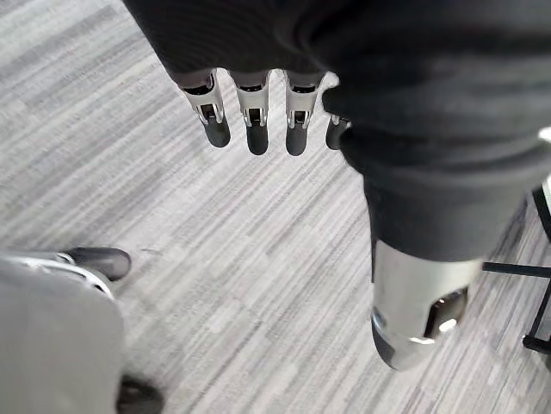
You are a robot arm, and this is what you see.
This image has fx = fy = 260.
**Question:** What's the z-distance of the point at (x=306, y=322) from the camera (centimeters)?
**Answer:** Around 67.7 centimetres

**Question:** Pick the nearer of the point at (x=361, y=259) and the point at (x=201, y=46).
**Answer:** The point at (x=201, y=46)

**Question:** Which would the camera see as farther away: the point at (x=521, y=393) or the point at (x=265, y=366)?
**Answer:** The point at (x=521, y=393)

